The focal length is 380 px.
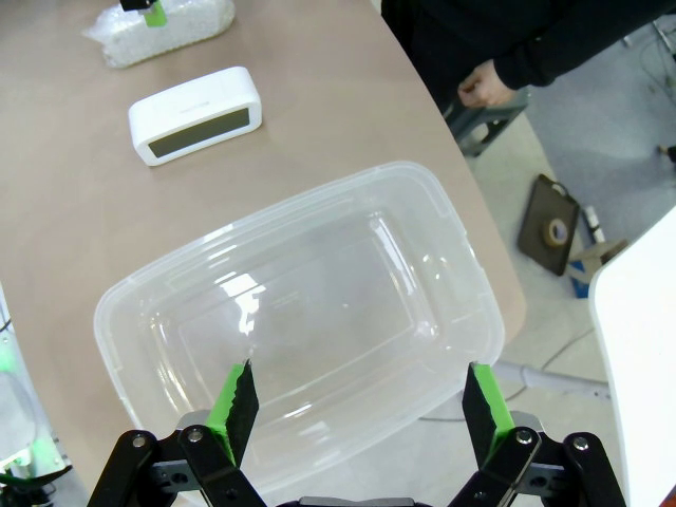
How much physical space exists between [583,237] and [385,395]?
1.661 m

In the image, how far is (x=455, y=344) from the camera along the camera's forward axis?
1.279 ft

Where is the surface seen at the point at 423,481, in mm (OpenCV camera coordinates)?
(331, 864, 1308)

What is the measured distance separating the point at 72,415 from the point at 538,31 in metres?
0.818

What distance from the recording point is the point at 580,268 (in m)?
1.461

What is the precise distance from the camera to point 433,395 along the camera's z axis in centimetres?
32.1

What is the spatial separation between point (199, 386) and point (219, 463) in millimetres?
320

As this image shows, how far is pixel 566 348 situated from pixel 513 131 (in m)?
1.002

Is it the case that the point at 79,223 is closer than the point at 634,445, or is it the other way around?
the point at 79,223

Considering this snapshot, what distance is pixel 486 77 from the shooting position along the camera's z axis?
561 mm

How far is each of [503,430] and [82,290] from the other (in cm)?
41.9

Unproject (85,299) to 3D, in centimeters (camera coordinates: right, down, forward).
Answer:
(-27.7, 4.2, 35.3)

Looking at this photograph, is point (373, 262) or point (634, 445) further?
point (634, 445)

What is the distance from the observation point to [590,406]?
1.481 metres

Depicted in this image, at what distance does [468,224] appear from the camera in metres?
0.447

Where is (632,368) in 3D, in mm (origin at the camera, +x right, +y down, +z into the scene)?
(491, 179, 488)

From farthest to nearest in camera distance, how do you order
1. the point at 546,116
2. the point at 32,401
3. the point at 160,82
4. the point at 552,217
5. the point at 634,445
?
the point at 546,116
the point at 552,217
the point at 634,445
the point at 32,401
the point at 160,82

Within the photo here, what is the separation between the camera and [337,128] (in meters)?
0.430

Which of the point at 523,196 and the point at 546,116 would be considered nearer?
the point at 523,196

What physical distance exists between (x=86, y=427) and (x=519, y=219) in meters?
1.587

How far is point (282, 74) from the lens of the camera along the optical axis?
0.426 m

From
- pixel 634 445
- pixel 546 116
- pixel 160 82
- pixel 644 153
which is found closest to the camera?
pixel 160 82

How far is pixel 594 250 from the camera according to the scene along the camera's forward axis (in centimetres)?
139.3
